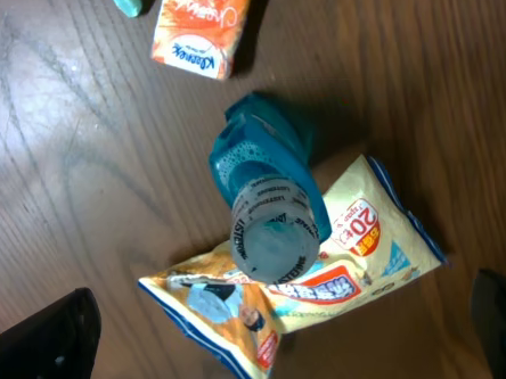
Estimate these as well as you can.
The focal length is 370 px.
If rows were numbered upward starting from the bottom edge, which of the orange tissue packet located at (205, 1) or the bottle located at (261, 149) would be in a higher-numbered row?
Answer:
The orange tissue packet
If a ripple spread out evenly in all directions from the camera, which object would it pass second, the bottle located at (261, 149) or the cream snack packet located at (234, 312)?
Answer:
The cream snack packet
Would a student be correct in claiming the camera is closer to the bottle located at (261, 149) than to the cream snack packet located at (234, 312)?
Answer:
Yes
